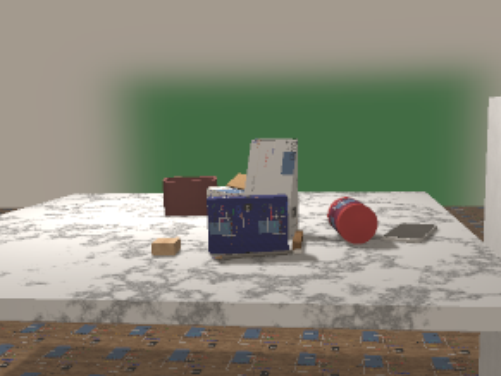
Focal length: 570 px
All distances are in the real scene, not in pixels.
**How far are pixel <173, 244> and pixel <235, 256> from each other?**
11 centimetres

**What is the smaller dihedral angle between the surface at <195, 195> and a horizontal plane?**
90°

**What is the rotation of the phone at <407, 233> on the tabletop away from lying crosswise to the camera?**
61°

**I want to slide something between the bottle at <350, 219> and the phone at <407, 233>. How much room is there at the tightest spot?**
2 centimetres

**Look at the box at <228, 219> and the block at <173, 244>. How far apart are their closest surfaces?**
5 centimetres

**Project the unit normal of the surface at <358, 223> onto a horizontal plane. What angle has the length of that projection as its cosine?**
0°

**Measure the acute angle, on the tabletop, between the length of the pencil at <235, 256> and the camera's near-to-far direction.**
79°

